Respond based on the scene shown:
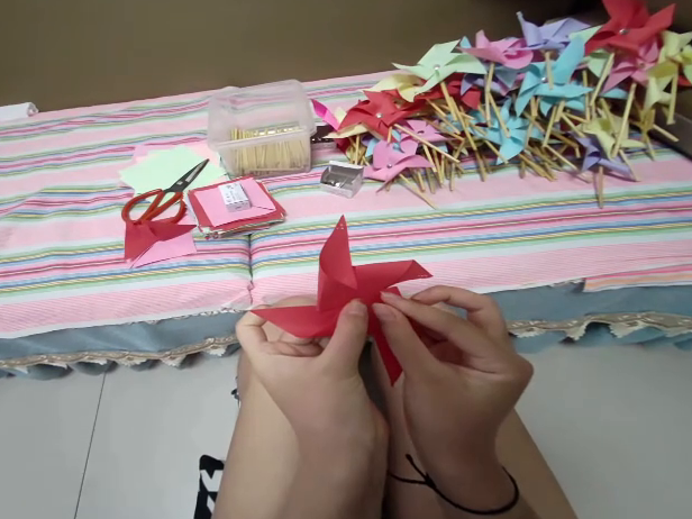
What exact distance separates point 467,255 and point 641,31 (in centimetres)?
43.2

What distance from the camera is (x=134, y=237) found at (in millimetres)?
457

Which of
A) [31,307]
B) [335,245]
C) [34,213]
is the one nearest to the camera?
[335,245]

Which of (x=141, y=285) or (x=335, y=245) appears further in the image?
(x=141, y=285)

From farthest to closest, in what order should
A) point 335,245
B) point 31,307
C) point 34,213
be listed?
point 34,213 → point 31,307 → point 335,245

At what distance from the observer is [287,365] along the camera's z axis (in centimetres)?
22.0

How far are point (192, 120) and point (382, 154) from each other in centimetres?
40.1

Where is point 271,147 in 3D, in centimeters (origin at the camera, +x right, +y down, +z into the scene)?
(-13.1, -26.7, 61.1)

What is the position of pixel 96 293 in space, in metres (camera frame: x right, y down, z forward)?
(-0.327, 0.063, 0.423)

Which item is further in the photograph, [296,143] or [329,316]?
[296,143]

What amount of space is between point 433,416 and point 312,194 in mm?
420

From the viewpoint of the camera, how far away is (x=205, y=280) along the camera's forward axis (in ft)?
1.462

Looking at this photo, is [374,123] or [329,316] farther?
[374,123]

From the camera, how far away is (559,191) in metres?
0.596

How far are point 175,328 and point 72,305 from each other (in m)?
0.152

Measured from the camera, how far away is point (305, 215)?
1.712 ft

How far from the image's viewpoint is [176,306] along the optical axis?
0.458 m

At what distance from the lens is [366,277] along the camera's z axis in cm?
23.0

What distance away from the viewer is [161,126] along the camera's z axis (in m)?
0.635

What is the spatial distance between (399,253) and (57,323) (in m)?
0.489

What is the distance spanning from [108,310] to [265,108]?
61.5 cm

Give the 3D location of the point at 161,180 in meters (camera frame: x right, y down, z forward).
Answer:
(-0.310, -0.176, 0.543)

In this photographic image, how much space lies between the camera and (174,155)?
0.581 m
